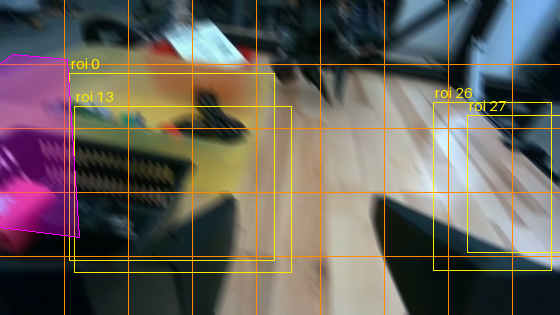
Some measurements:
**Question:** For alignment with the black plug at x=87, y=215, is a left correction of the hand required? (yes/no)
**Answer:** yes

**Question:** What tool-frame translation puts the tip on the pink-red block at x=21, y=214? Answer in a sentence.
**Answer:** That's 19.2cm to the left, 4.7cm down and 7.3cm forward.

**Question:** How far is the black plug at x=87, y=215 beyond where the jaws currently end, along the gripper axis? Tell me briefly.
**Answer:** 7.8cm.

